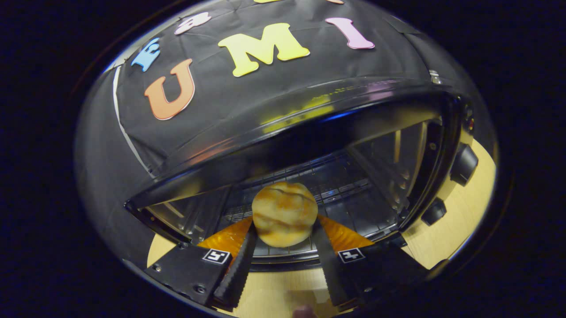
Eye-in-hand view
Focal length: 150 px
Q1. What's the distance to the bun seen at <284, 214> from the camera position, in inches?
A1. 4.4 in

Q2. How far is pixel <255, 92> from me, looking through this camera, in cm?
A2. 51.7 cm

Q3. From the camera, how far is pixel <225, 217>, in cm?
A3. 20.5 cm

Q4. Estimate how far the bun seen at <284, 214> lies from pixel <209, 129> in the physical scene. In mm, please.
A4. 569 mm

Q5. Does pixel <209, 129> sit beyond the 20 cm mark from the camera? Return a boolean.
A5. True

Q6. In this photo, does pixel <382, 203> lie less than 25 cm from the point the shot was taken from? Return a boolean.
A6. True

